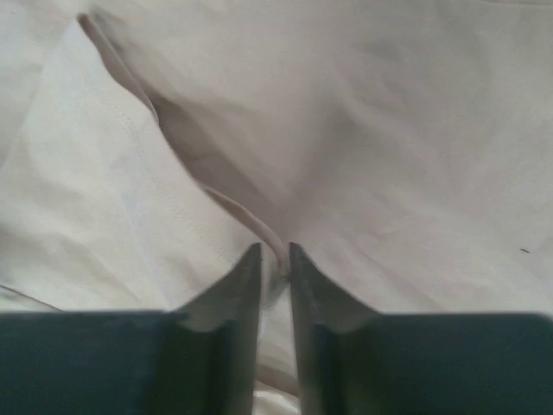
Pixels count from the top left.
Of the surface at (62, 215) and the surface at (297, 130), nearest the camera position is the surface at (297, 130).
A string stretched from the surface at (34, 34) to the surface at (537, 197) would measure 26.8 centimeters.
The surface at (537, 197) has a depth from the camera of 15.1 centimeters.
